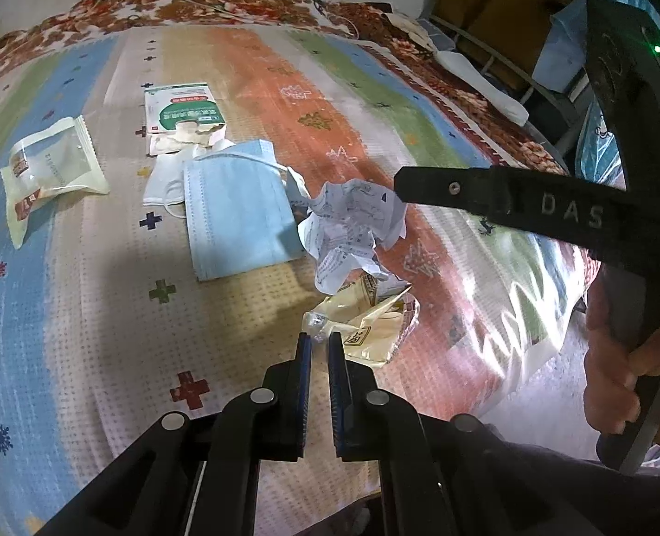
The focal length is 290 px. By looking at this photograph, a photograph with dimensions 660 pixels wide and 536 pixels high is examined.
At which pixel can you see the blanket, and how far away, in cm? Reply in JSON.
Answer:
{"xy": [83, 292], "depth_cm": 12.3}

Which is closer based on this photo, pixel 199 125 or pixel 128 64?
pixel 199 125

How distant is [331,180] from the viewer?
251 mm

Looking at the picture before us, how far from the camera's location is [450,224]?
283 mm

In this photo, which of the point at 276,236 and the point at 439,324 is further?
the point at 439,324

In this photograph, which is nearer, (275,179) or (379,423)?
(379,423)

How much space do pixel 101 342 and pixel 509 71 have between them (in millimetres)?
1218

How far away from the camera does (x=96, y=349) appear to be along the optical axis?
11.1cm

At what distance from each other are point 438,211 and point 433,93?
1.546 feet

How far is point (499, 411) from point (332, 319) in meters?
0.250

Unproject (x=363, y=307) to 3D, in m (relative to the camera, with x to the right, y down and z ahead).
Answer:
(0.018, 0.021, 0.151)

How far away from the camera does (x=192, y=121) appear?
19.8 cm

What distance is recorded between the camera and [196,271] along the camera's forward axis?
0.152 meters

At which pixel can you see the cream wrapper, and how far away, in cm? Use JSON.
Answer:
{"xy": [363, 327], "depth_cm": 14.3}

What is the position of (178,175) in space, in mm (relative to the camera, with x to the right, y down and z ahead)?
(-115, -72, 188)

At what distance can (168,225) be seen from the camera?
16.8 cm

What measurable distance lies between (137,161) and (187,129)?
51 mm

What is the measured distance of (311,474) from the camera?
122 millimetres

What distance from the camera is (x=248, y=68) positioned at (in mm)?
332

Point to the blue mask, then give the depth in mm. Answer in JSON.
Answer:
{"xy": [240, 213], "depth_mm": 166}
